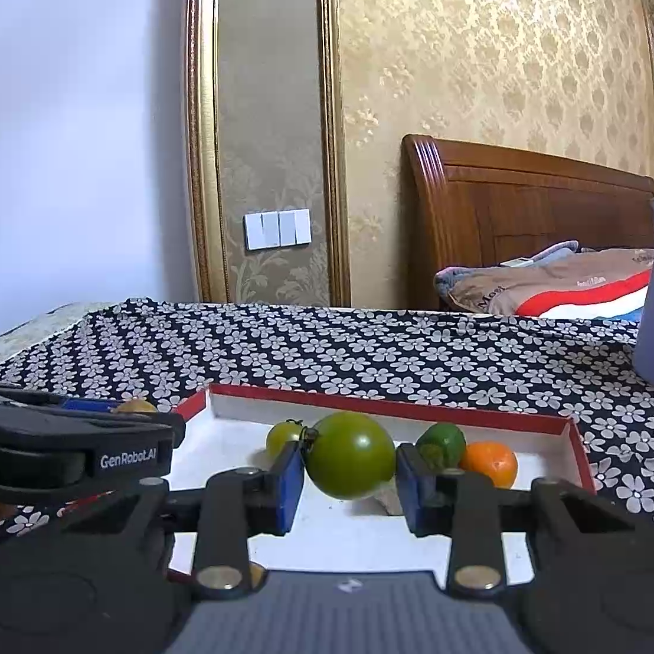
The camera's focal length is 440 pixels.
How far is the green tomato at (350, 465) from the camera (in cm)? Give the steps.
Physical size ≈ 2.9 cm
Endpoints: (350, 412), (350, 499)
Size in pixels = 499 - 412 = 87 px
Distance = focal length * physical size / size in pixels = 440 * 2.9 / 87 = 14.7 cm
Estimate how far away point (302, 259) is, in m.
1.154
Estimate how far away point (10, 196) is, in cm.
78.8
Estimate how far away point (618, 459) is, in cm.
29.6
